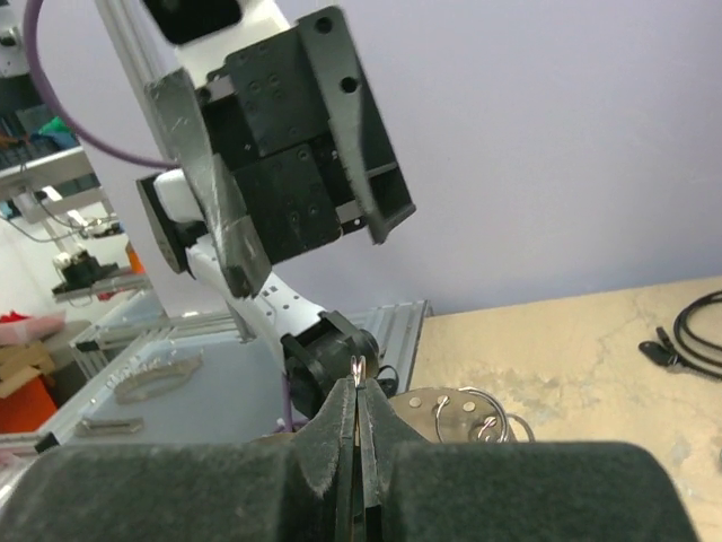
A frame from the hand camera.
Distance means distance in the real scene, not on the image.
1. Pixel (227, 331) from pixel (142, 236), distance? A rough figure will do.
315 millimeters
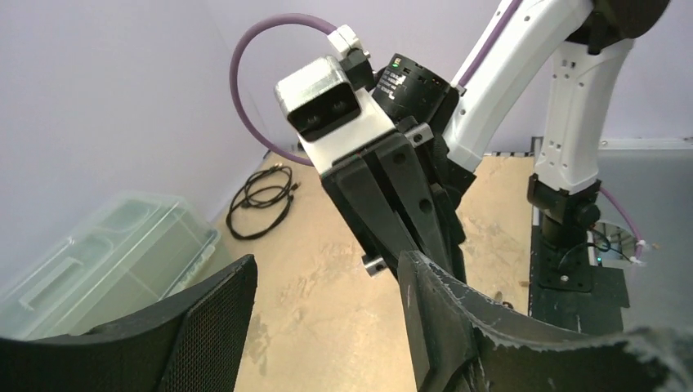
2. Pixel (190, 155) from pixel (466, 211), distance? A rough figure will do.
641 millimeters
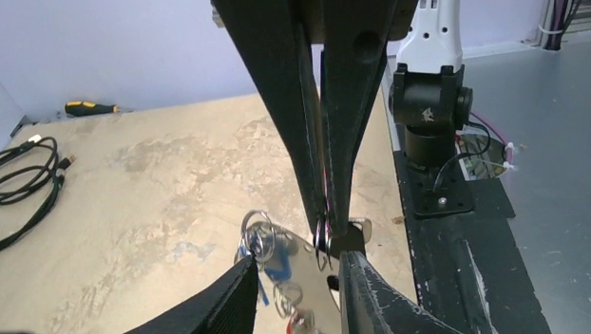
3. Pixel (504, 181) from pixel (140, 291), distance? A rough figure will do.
458 millimeters
